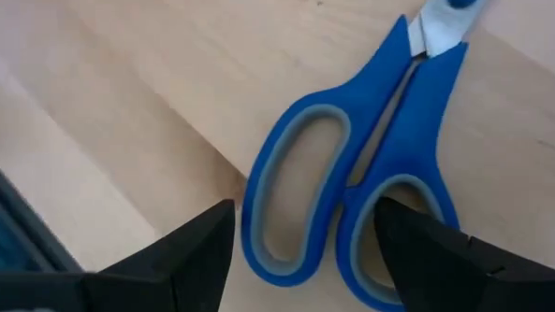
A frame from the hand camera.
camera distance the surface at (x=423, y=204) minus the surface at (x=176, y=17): -0.024 m
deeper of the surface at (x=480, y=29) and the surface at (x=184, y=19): the surface at (x=184, y=19)
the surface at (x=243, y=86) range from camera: 0.113 m
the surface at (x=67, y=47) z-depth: 0.133 m
